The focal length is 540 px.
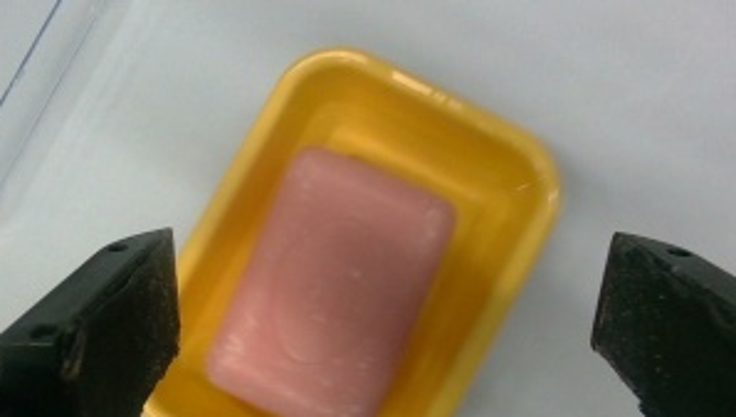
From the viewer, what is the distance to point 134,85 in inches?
7.91

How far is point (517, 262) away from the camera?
15.4 centimetres

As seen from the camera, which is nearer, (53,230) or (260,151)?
(260,151)

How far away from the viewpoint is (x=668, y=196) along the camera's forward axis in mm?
193

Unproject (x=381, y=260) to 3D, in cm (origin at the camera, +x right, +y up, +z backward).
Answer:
(0.4, -1.5, -15.0)

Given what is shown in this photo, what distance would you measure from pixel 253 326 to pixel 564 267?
0.109 metres

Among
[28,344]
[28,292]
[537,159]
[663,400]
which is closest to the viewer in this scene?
[28,344]

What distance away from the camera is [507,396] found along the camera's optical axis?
18.4cm

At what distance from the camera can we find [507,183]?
6.73 inches

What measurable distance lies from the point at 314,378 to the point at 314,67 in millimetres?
91

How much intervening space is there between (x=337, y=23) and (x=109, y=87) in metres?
0.090

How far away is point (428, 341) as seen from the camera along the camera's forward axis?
0.166 metres

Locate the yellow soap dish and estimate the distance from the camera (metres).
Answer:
[500, 173], 0.171 metres

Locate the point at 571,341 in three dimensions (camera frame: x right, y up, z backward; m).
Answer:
(0.069, -0.046, -0.186)

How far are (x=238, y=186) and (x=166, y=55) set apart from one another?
0.077m

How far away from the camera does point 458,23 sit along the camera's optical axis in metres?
0.203

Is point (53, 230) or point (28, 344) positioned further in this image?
point (53, 230)

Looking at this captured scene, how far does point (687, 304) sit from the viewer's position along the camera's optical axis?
0.076 m
